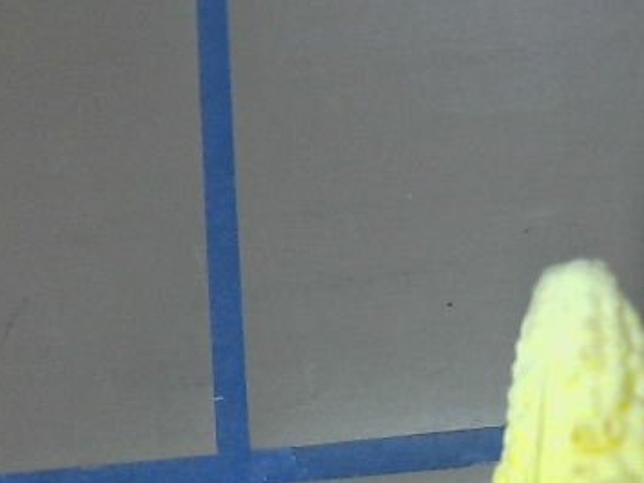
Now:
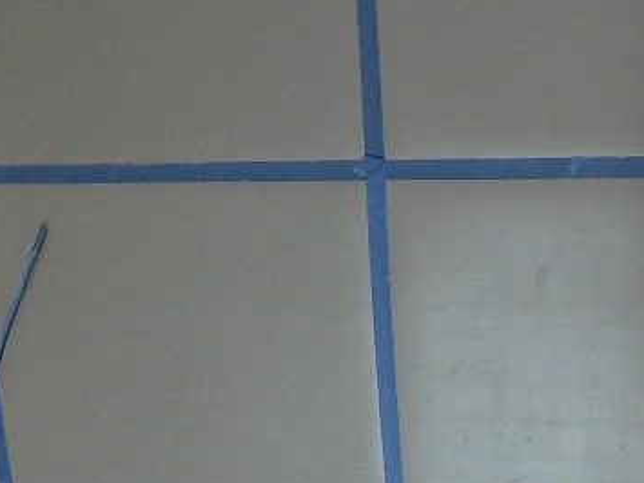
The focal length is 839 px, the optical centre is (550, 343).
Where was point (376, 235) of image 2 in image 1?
out of view
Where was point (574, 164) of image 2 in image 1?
out of view
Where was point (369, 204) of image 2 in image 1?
out of view
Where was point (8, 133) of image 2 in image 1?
out of view
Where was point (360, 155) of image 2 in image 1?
out of view
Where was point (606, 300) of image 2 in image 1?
out of view
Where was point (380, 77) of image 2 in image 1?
out of view
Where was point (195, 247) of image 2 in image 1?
out of view
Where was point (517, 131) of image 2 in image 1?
out of view
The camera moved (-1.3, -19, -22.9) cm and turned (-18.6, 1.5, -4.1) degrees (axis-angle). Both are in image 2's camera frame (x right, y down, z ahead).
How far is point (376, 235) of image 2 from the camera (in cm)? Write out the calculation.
Same point in image 1: out of view, so can't triangulate
Depth ≈ 41.9 cm
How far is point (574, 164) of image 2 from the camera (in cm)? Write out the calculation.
Same point in image 1: out of view, so can't triangulate
Depth ≈ 39.6 cm
